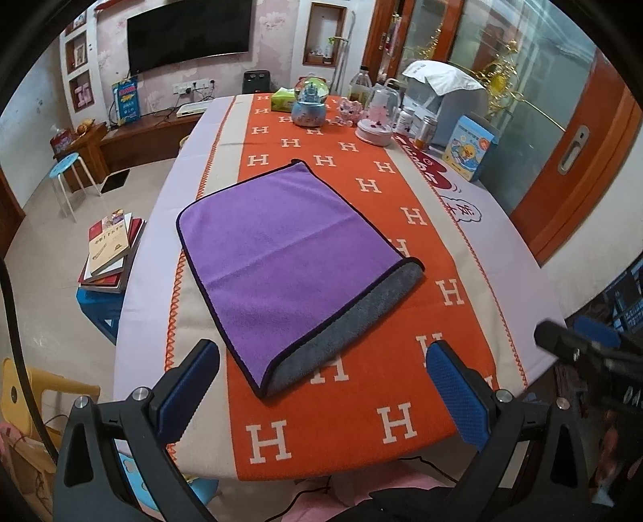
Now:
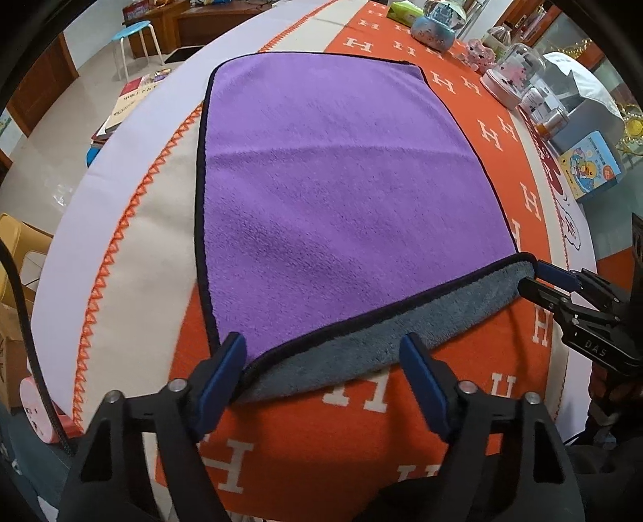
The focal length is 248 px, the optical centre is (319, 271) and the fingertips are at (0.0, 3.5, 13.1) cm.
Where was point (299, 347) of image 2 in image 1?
[284, 356]
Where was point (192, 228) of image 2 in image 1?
[213, 324]
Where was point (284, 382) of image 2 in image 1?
[285, 377]
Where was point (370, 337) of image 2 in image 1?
[318, 341]
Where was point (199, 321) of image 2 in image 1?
[235, 366]
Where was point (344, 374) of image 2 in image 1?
[313, 363]
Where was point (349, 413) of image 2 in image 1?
[328, 386]
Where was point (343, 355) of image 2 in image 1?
[308, 354]
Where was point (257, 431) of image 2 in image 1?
[284, 411]
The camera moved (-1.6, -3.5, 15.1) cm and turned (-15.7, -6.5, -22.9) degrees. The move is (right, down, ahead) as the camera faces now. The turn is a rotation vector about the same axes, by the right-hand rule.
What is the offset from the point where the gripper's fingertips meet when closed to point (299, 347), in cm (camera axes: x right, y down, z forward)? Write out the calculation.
In image 1: (284, 356)
Lens distortion: small
Without the rotation = (284, 356) rotated by (15.7, 6.5, 22.9) degrees = (297, 273)
Disparity in y = 273 - 347 = -74 px
Pixels from centre = 273 - 271 = 2 px
Depth = (focal length * move down - pixels from centre * move ahead) / disparity = (248 * (-3.5) - 2 * 15.1) / (-74) = (-868 - 30.2) / (-74) = -898.2 / (-74) = 12.1 cm
Right of the camera = (x - centre x) * depth / focal length = (299 - 319) * 12.1 / 248 = -1.0 cm
Down from the camera = (y - centre y) * depth / focal length = (347 - 271) * 12.1 / 248 = 3.7 cm
Offset = (right, down, depth) - fingertips = (-1.0, 3.7, 12.1) - (0.0, 3.5, 13.1) = (-1.0, 0.2, -1.0) cm
Between the fingers? yes
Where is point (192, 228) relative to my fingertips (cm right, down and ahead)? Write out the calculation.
In image 1: (213, 324)
Lens distortion: too large to triangulate
Estimated depth: about 14.8 cm
Right of the camera: about -8.5 cm
Down from the camera: about -2.9 cm
Offset = (right, down, depth) - fingertips = (-8.5, -2.9, 14.8) - (0.0, 3.5, 13.1) = (-8.5, -6.4, 1.7) cm
Between the fingers? no
